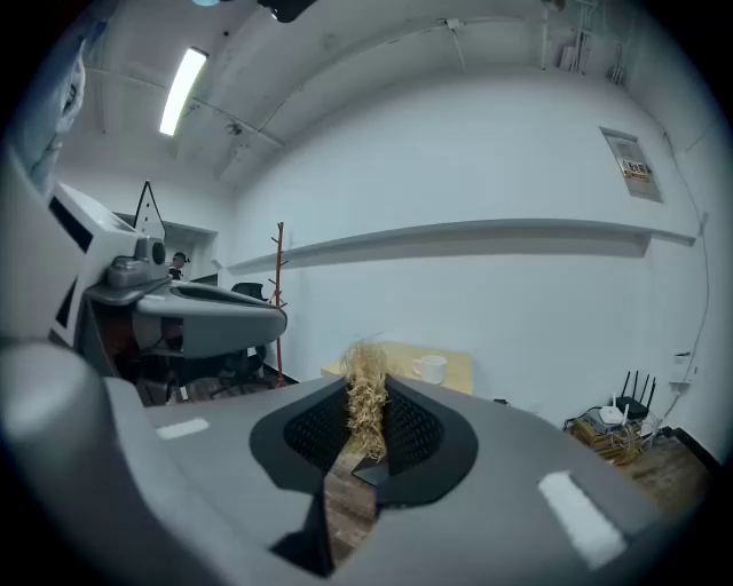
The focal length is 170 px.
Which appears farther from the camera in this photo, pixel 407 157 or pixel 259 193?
pixel 259 193

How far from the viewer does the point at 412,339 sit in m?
1.105

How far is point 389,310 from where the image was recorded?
119.2cm

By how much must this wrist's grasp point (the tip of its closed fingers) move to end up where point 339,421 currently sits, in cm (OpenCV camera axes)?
(-1.0, 2.4, -2.2)

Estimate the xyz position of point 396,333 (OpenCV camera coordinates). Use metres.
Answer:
(0.195, 0.308, 1.161)

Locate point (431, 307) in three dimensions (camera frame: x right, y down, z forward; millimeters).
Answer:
(397, 116, 1054)

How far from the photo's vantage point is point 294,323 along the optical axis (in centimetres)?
170.2

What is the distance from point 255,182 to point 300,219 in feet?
5.412

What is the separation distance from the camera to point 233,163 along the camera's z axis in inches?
82.18

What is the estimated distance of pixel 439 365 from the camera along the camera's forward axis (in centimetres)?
56.1

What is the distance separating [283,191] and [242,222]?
118.4cm

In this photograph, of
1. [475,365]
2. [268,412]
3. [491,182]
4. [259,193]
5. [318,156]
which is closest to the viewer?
[268,412]

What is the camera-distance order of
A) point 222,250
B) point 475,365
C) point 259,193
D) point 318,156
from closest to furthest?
point 475,365 < point 318,156 < point 259,193 < point 222,250

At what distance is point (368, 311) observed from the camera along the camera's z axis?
50.28 inches

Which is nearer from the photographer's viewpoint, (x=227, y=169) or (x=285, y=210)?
(x=285, y=210)

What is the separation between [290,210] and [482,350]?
202.5cm

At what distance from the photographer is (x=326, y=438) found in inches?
2.81

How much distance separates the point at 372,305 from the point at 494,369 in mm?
906

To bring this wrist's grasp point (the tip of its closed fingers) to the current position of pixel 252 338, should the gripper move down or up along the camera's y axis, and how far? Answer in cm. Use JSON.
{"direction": "up", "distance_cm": 1.9}

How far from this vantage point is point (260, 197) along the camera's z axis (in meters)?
2.013

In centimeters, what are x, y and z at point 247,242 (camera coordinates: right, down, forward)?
(-169.4, -66.1, 210.2)

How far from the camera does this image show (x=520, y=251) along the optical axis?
795 millimetres

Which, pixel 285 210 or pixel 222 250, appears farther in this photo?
pixel 222 250

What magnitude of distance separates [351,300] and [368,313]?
18.0cm

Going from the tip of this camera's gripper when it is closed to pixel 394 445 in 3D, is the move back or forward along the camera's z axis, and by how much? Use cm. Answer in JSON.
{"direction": "back", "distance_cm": 2.6}

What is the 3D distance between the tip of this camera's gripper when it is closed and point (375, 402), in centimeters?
2.3

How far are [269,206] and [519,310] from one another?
258.0 cm
